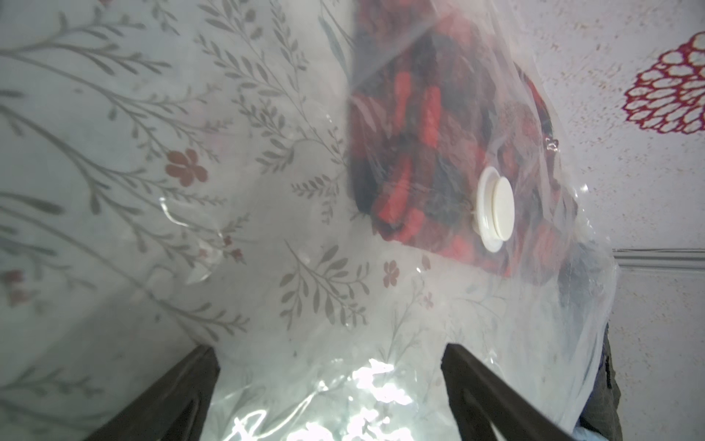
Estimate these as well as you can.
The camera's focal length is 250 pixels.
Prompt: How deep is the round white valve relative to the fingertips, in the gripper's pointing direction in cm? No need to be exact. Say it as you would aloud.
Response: ten centimetres

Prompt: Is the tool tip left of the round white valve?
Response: yes

